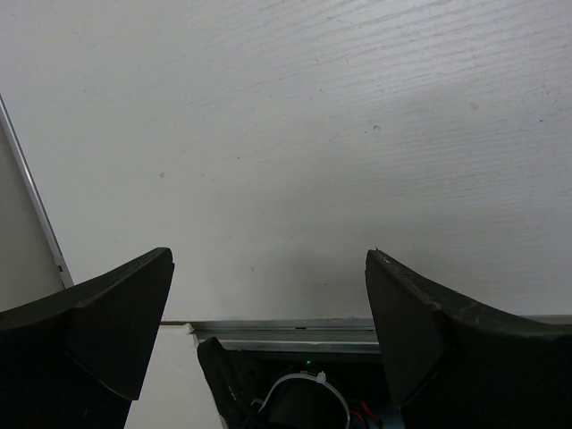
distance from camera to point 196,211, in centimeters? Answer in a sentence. Point 196,211 sits about 28.3 centimetres away.
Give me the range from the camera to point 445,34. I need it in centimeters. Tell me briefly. Depth: 19.0 centimetres.
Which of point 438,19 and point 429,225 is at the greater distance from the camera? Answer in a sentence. The farther one is point 429,225.
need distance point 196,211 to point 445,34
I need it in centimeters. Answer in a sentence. I get 20.7 centimetres.
